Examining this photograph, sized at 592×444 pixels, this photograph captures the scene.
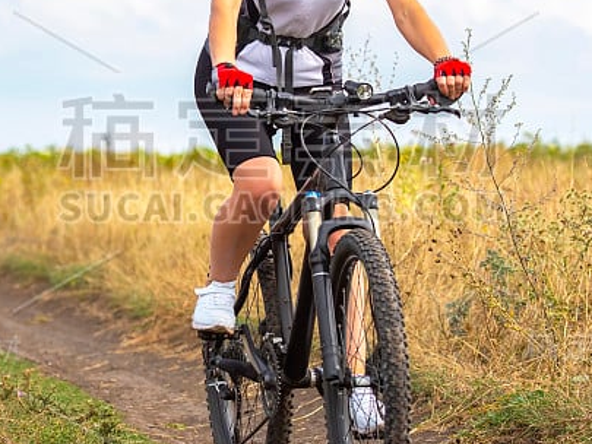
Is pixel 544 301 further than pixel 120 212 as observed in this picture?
No

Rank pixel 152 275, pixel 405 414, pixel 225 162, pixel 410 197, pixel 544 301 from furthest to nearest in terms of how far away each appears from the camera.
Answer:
pixel 152 275
pixel 410 197
pixel 544 301
pixel 225 162
pixel 405 414

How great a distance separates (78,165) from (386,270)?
29.3m

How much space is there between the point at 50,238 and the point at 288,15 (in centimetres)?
1785

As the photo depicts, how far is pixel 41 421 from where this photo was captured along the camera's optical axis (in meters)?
11.9

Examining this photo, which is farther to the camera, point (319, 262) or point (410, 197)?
point (410, 197)

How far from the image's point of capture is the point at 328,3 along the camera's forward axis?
30.1 ft

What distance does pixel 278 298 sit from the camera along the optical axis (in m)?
9.45

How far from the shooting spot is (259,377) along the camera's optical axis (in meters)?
9.50

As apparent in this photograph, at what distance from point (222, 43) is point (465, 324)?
15.6 feet

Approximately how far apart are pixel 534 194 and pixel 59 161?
930 inches

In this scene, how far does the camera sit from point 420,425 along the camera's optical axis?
11.9 meters

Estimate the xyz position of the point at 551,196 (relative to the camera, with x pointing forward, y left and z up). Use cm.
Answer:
(1528, -159, 16)

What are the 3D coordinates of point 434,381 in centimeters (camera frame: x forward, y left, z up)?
(1244, -70, -81)

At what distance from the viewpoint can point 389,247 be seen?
15.4 meters

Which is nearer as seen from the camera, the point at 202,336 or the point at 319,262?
the point at 319,262

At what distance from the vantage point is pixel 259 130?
899 centimetres

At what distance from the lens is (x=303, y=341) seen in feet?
29.4

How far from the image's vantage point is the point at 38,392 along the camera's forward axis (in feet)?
44.7

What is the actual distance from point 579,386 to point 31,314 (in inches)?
464

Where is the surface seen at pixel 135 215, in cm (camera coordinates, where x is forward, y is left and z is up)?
(2453, 161, 7)

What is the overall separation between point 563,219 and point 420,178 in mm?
4738

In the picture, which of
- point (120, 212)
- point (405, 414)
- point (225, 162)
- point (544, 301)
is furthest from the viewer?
point (120, 212)
